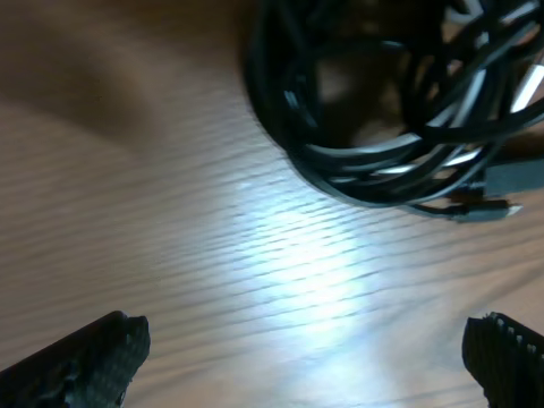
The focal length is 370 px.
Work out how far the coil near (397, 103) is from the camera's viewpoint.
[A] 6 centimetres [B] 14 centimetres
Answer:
[B]
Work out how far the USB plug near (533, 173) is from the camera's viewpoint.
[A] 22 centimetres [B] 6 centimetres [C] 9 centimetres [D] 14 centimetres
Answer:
[D]
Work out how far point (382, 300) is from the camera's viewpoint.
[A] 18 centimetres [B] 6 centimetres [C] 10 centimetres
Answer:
[A]
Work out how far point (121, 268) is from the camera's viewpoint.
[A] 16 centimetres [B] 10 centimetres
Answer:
[A]
